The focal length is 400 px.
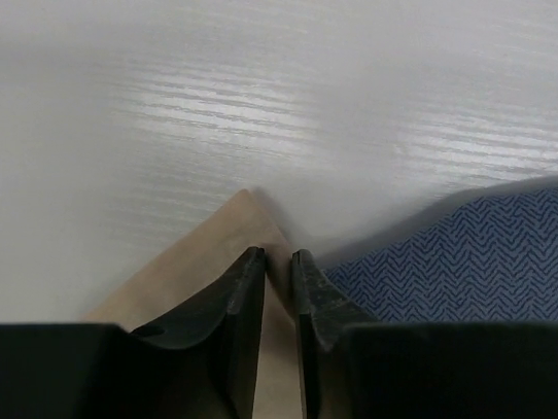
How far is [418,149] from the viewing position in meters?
0.133

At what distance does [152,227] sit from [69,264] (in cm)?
3.9

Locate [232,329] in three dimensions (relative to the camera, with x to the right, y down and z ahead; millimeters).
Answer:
(-9, 24, 80)

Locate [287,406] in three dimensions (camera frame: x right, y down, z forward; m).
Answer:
(0.003, 0.073, 0.148)

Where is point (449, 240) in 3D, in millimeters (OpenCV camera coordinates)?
(57, 10, 132)

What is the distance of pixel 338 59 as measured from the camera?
0.427 ft

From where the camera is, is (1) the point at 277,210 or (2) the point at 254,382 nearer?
(2) the point at 254,382

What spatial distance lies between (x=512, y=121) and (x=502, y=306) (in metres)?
0.062

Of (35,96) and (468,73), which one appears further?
(35,96)

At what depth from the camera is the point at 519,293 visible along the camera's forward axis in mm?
133

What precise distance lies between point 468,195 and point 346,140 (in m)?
0.046

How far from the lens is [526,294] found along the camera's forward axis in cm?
13.3

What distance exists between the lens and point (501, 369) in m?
0.031

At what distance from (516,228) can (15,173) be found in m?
0.182

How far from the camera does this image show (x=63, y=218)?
156mm

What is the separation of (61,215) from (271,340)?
9.3cm

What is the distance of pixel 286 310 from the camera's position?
14.4 cm

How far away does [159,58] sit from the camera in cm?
13.8

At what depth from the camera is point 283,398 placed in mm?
148

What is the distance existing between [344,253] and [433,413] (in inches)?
4.59

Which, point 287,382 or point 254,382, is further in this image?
point 287,382
